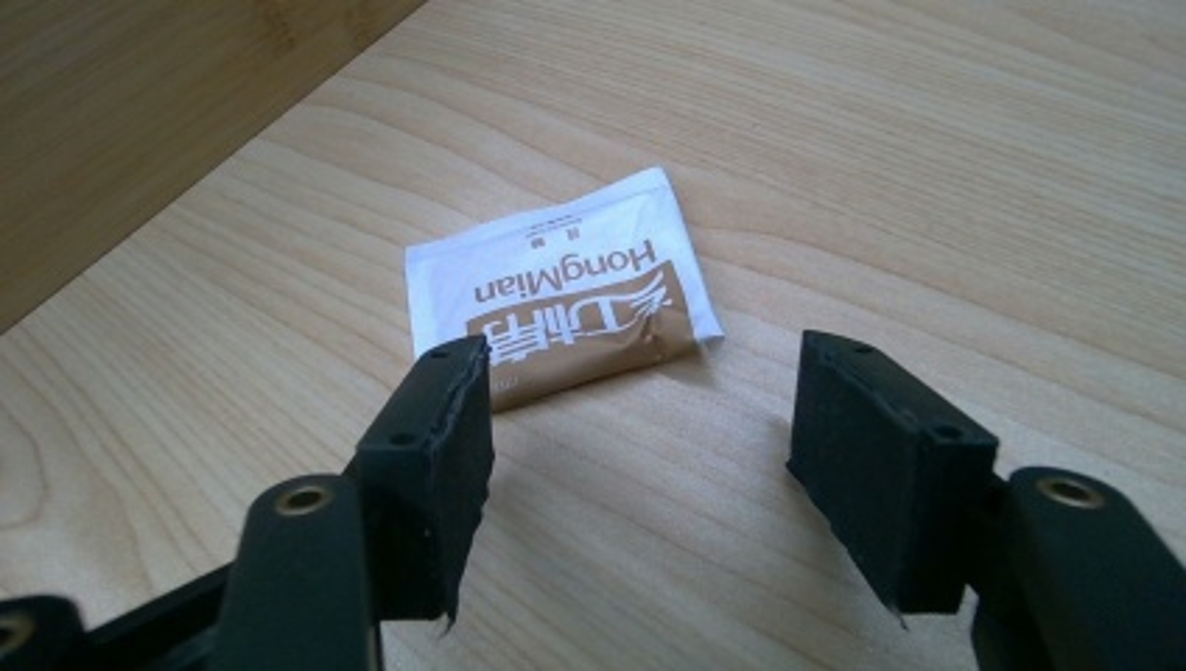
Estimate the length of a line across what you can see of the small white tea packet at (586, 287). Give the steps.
Real size ≈ 5.9 cm
Endpoints: (415, 343), (691, 253)
Apparent size = √((691 - 415)² + (343 - 253)²) = 290 px
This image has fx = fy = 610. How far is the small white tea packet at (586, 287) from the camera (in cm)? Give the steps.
Distance from the camera = focal length · real size / apparent size = 610 · 5.9 / 290 = 12.4 cm
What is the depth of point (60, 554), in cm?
11.1
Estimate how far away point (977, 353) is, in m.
0.115
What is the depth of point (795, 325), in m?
0.122
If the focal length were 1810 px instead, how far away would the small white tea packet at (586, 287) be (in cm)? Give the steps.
Distance from the camera = focal length · real size / apparent size = 1810 · 5.9 / 290 = 36.8 cm
